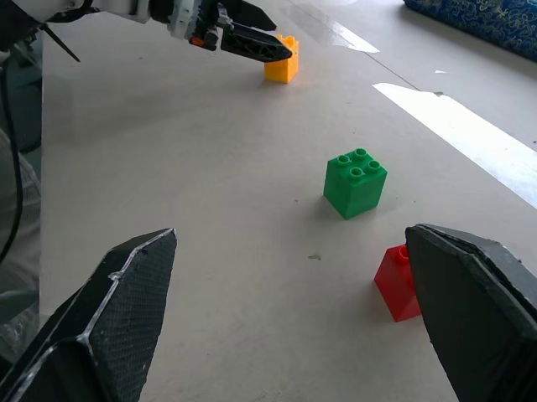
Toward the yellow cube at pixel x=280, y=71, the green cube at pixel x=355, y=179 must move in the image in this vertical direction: up.
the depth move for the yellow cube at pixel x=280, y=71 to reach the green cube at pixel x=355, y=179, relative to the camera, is closer
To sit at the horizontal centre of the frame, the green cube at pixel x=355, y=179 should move left.
